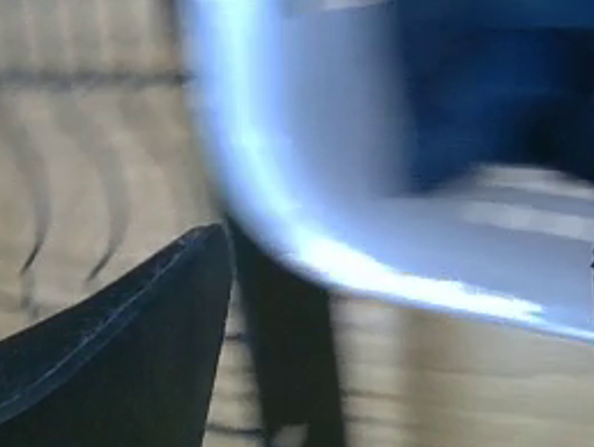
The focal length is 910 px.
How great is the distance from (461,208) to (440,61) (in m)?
0.037

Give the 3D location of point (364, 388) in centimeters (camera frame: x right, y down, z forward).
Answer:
(2.4, 5.7, 32.4)

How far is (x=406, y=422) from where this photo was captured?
0.319m

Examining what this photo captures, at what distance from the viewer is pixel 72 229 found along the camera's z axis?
1.261ft

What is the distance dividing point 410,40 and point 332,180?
0.037m

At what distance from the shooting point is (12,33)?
0.369 metres

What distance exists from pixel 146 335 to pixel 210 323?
31 millimetres

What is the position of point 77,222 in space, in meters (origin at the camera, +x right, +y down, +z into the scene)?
(-0.086, -0.001, 0.381)

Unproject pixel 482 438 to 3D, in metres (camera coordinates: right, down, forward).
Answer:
(0.062, 0.071, 0.303)

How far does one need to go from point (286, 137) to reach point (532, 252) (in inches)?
2.06

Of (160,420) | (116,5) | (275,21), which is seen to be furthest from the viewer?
(116,5)

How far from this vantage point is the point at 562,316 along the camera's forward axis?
15.4cm

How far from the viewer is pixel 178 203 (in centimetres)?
34.6

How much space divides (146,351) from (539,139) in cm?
8.4

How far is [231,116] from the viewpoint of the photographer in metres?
0.180

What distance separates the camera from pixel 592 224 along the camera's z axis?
0.160 m

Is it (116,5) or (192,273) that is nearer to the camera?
(192,273)

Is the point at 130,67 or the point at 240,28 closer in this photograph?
the point at 240,28

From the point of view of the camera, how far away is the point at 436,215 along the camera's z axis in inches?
6.67

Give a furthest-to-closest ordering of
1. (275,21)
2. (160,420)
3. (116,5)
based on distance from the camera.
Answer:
(116,5)
(275,21)
(160,420)

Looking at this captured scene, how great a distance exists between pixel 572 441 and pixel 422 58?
15.3 centimetres

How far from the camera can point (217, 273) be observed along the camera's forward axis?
0.147 meters
